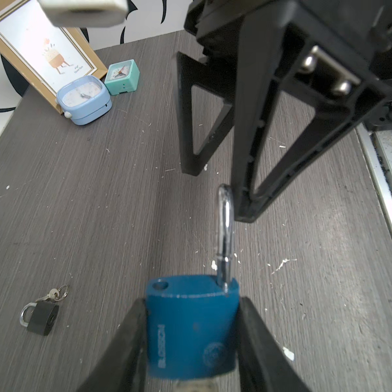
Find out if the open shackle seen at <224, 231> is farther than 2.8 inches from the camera yes
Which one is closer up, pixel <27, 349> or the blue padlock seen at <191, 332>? the blue padlock seen at <191, 332>
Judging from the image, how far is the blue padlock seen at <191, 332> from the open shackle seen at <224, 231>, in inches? 1.5 inches
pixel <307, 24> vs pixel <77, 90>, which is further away pixel <77, 90>
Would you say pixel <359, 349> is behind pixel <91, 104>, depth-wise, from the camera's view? no
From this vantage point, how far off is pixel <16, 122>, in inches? 20.1 inches
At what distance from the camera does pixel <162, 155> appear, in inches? 14.3 inches
